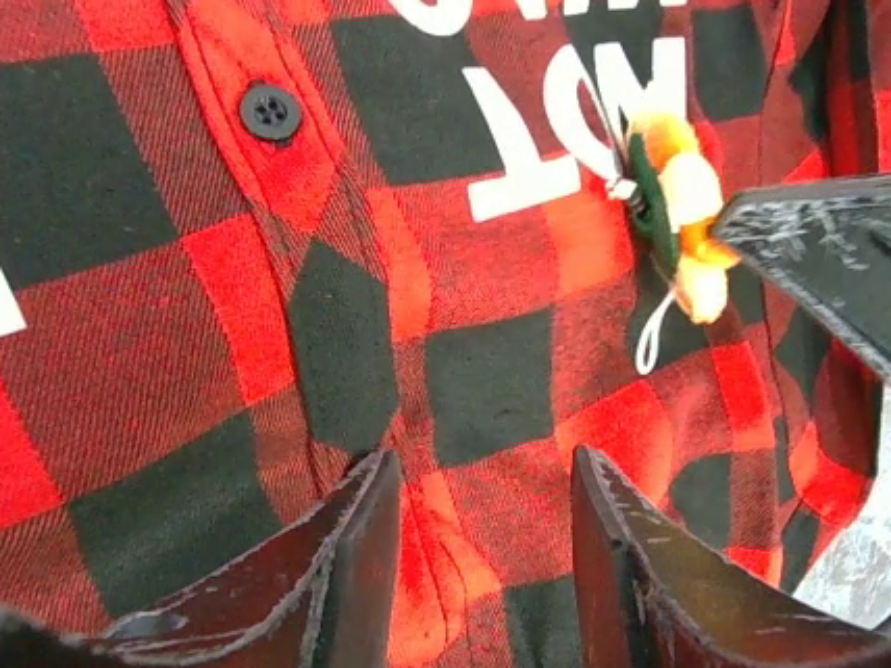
the on-screen vertical direction for getting the garment seen at 177,313 to the black button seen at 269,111 is up
Answer: to be horizontally centred in the photo, the garment seen at 177,313 moves right.
In order to be centred horizontally, the black button would have to be shifted to the right.
